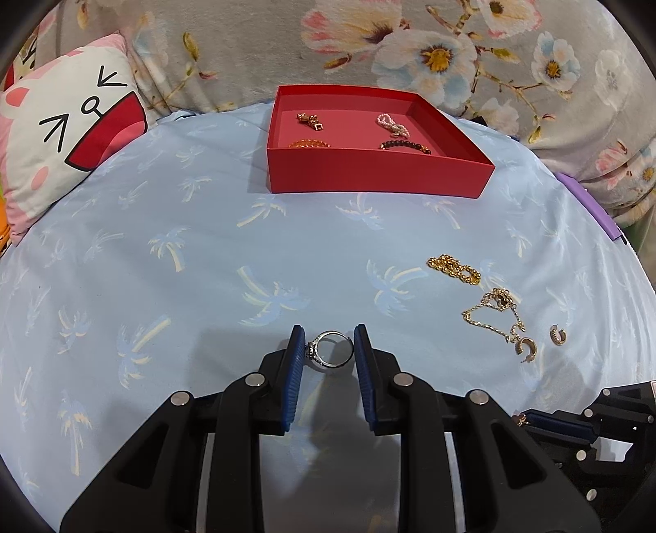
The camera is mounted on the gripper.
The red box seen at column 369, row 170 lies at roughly 221 mm from the camera.
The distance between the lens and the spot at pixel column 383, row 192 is 244 mm.
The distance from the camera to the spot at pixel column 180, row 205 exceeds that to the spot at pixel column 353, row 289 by 50 mm.
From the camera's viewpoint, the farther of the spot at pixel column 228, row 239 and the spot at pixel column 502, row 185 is the spot at pixel column 502, row 185.
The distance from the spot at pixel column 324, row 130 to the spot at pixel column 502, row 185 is 276 mm.
